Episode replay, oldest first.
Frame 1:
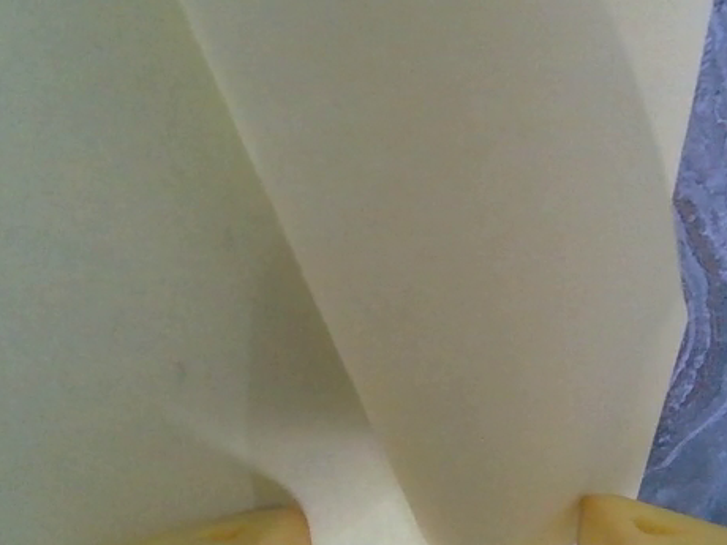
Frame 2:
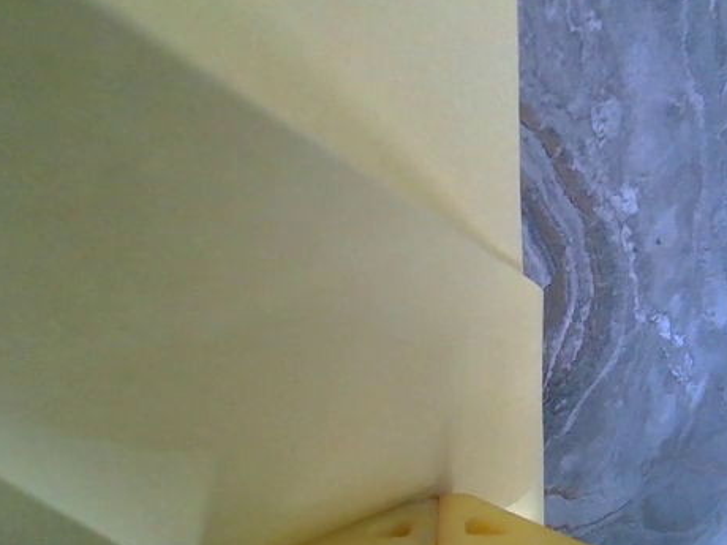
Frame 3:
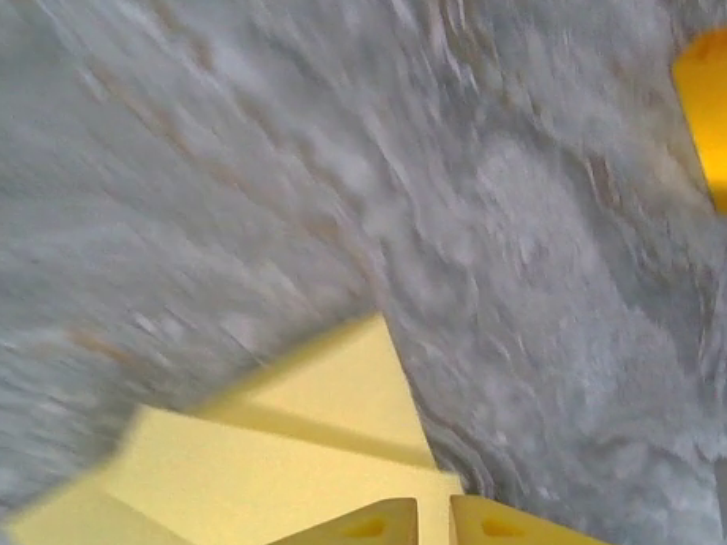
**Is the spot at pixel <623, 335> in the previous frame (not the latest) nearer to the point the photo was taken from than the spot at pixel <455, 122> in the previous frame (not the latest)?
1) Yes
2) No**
2)

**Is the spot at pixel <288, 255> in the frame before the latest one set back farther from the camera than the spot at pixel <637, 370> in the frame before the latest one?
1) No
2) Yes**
1)

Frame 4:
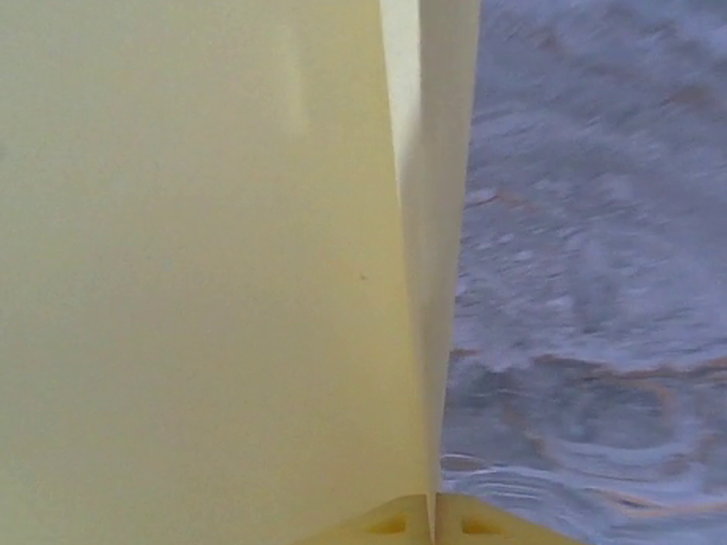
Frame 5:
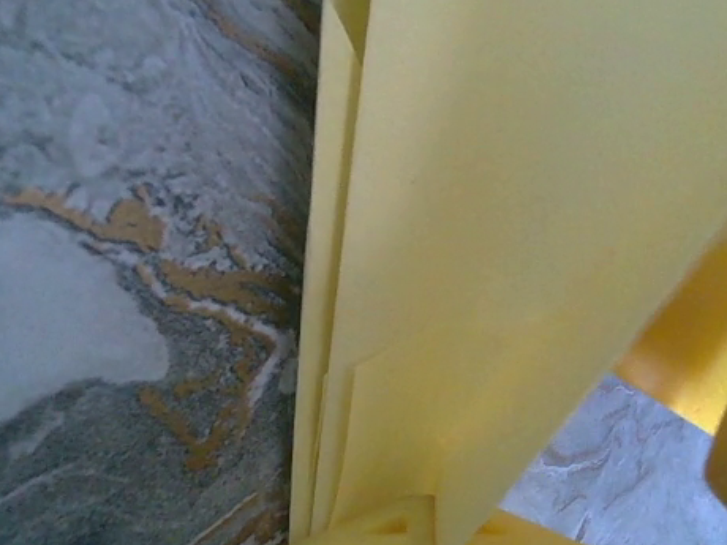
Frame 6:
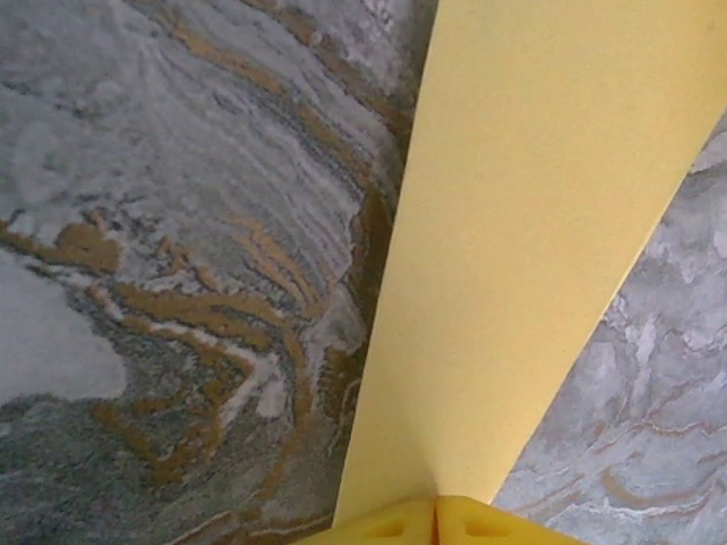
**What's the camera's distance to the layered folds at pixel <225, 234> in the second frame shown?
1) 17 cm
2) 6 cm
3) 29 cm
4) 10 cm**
2)

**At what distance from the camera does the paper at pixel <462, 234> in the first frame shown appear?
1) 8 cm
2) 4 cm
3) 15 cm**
1)

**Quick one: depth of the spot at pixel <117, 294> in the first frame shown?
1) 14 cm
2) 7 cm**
2)

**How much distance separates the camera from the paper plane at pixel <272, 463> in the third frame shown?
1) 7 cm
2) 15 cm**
2)

